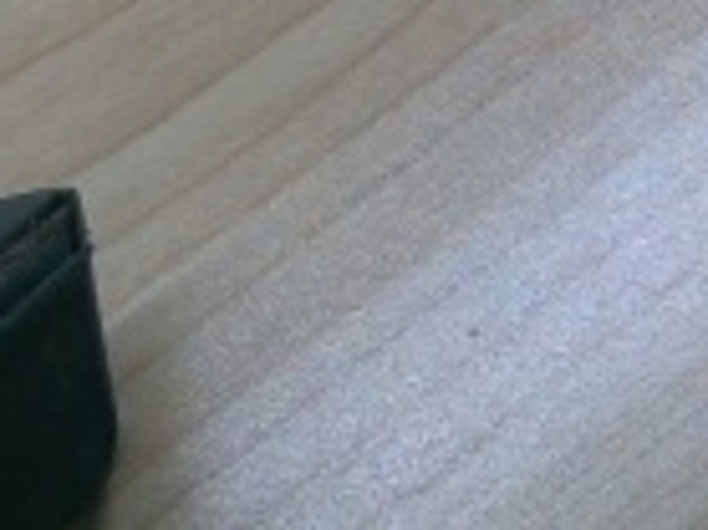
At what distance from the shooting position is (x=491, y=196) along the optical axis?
4.13 inches

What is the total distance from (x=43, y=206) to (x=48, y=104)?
3.4 centimetres

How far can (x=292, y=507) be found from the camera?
9.7 cm

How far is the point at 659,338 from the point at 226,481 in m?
0.040

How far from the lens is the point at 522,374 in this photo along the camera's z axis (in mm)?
98

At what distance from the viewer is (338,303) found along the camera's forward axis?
0.103 m

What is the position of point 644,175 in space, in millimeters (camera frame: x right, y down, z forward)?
(28, -9, 103)

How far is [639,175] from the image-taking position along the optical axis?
0.103 metres

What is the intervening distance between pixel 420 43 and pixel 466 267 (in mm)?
25

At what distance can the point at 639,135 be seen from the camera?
10.5cm

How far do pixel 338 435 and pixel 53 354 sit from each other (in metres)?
0.026

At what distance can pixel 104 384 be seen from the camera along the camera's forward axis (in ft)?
0.307

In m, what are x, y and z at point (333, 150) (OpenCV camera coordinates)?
(-0.001, -0.011, 0.109)

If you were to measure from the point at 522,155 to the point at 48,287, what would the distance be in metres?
0.046

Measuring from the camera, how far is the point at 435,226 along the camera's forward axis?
0.343 feet

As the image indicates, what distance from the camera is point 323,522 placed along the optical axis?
9.6 centimetres

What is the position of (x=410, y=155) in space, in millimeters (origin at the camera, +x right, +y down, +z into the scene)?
(6, -11, 108)
